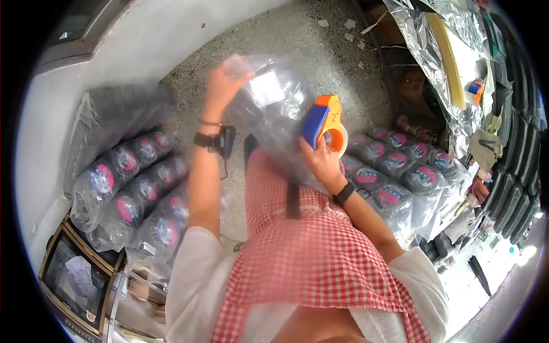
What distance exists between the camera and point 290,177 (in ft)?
1.594

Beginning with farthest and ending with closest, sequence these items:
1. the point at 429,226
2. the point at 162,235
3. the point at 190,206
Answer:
the point at 429,226 > the point at 162,235 > the point at 190,206

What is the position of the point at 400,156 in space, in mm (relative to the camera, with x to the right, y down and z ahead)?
(673, -99, 846)

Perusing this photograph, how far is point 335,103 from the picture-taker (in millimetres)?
373

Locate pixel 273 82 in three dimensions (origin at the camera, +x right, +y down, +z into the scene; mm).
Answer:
(-20, -202, 352)

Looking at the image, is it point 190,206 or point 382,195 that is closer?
point 190,206

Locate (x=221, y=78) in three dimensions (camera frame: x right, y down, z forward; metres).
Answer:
(-0.109, -0.172, 0.269)

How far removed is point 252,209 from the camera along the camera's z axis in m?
0.438

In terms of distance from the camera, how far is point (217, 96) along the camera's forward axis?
0.932 feet

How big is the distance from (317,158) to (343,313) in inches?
12.46

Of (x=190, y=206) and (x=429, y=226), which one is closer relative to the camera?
(x=190, y=206)

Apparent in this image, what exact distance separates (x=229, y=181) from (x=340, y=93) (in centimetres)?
106.0

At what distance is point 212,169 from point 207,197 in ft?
0.181

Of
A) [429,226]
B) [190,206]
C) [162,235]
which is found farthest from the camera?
[429,226]

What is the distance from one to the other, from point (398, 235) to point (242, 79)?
0.925m

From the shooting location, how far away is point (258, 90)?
346 mm

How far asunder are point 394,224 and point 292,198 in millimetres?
635

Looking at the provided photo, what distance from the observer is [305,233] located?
243 millimetres

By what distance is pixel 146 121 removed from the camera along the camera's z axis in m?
0.721

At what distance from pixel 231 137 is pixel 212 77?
0.450 ft

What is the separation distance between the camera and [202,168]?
302 mm

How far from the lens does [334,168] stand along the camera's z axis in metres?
0.404
